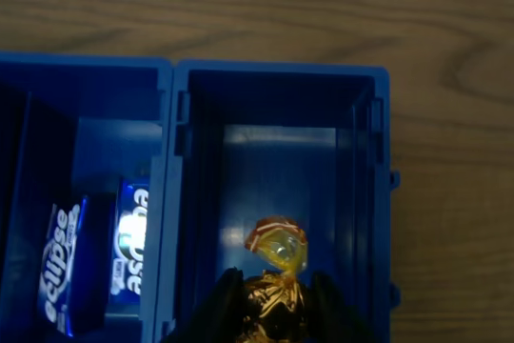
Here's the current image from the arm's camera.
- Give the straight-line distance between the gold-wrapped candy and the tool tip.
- ~2.2 centimeters
